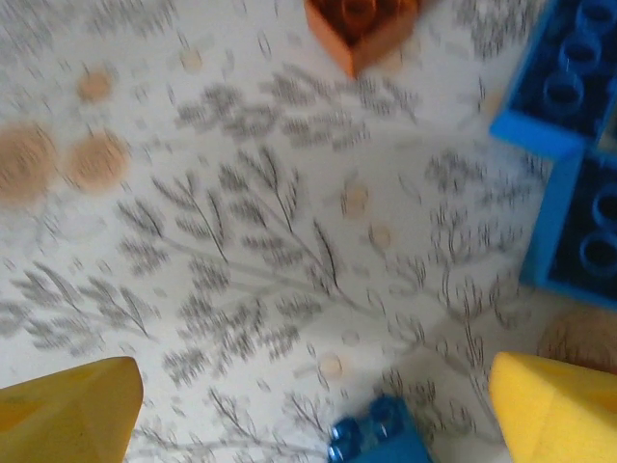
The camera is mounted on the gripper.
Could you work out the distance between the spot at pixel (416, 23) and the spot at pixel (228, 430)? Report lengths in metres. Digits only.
0.187

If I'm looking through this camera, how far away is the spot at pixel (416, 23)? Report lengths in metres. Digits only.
0.161

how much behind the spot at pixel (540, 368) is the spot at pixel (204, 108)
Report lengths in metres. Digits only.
0.089

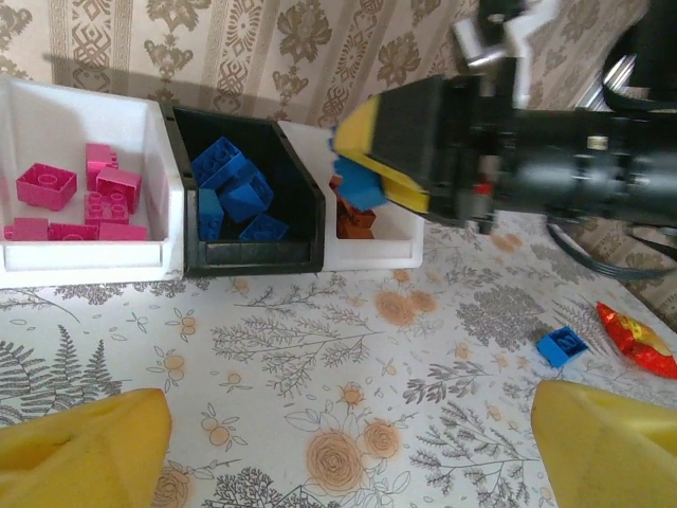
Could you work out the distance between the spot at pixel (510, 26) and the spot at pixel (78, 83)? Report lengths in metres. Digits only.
0.417

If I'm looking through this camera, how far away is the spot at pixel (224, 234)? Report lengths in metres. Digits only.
0.397

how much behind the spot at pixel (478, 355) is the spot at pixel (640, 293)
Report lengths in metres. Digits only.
0.289

